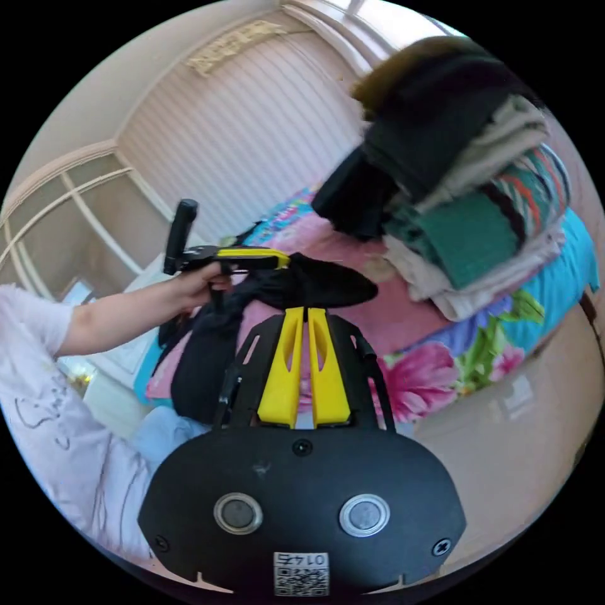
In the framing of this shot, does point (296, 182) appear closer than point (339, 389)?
No

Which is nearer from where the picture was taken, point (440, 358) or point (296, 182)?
point (440, 358)

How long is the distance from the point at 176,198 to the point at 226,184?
67.3 centimetres

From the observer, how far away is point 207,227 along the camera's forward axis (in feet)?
6.41

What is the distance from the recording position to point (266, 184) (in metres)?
1.65

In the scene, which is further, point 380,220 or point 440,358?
point 380,220

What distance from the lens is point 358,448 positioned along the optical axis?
4.3 centimetres

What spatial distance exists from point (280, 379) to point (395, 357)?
26.1 centimetres

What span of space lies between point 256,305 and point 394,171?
0.53 metres

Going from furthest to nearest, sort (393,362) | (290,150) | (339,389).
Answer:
1. (290,150)
2. (393,362)
3. (339,389)

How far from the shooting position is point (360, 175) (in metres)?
0.35

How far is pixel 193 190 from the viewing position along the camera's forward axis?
1.54 metres

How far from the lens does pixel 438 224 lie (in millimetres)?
182

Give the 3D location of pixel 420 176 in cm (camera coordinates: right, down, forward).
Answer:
(14.2, -16.0, 14.9)

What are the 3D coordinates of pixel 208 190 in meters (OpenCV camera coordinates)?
(-1.081, -1.364, 1.594)

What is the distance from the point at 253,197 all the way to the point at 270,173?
340 mm

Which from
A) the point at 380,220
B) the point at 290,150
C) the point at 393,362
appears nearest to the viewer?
the point at 393,362

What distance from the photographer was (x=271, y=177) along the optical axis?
1593 millimetres

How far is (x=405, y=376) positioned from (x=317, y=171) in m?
2.08

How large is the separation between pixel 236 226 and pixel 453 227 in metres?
2.31

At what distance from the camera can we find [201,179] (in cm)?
147.7

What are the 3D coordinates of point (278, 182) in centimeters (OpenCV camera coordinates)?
(-26.7, -139.5, 164.4)

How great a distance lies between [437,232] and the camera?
7.19 inches
